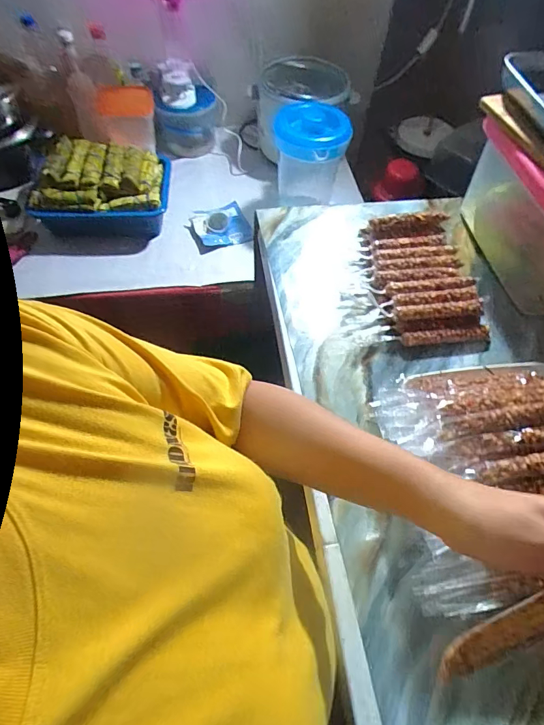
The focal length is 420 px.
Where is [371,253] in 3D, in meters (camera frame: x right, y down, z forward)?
(0.167, -0.182, 0.703)

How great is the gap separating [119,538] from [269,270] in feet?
1.807

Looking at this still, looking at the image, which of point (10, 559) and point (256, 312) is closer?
point (10, 559)

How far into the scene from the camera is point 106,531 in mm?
214

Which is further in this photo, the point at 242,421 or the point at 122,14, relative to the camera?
the point at 122,14

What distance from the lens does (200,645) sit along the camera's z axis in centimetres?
22.1

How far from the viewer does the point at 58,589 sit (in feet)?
0.618

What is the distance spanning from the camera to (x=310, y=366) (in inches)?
24.32

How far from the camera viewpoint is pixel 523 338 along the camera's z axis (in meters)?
0.739

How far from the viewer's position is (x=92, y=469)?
8.85 inches

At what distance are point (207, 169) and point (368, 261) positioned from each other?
65.0cm

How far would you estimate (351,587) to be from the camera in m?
0.471

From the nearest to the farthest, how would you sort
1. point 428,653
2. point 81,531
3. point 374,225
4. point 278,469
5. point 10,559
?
point 10,559 < point 81,531 < point 278,469 < point 428,653 < point 374,225

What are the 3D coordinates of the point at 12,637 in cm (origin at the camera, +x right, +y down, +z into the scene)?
(-10.5, 11.1, 17.0)

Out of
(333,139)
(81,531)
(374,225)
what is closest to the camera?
(81,531)

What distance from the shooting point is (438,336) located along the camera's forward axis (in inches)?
25.51

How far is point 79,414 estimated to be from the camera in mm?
236

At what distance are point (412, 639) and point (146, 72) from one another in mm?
1220

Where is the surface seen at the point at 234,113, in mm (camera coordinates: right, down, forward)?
(-99, -662, 1112)

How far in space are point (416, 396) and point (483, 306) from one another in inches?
9.55

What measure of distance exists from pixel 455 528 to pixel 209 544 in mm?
161

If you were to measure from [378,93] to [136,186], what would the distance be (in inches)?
37.11
